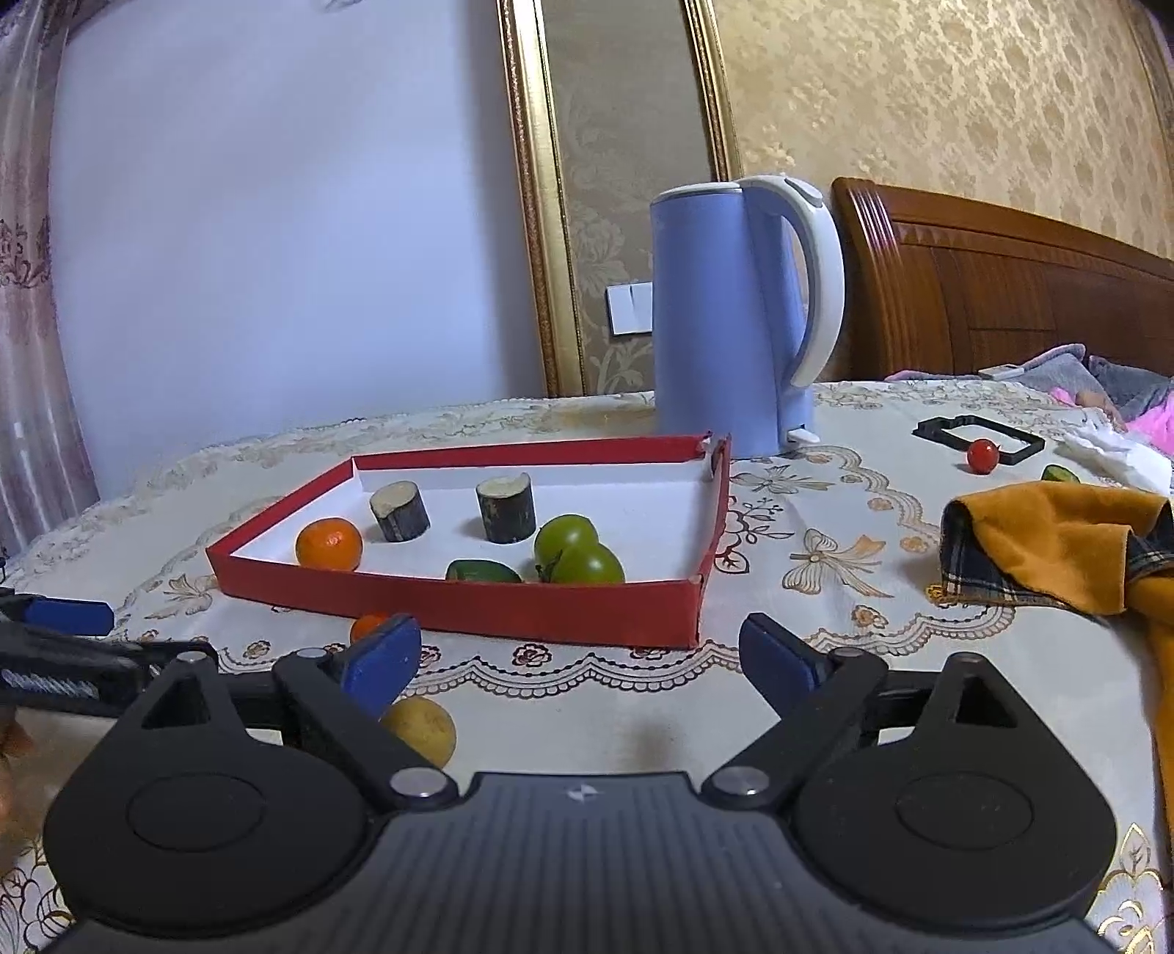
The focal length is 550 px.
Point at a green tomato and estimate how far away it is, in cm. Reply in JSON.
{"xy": [580, 564], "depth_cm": 25.3}
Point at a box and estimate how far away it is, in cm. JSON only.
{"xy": [654, 498], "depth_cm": 37.8}
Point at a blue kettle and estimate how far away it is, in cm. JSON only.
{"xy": [739, 359], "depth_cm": 41.9}
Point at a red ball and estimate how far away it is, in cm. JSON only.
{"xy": [984, 452], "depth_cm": 34.3}
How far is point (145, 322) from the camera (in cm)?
93.3
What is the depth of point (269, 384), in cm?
102.4
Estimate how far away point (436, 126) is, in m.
0.89
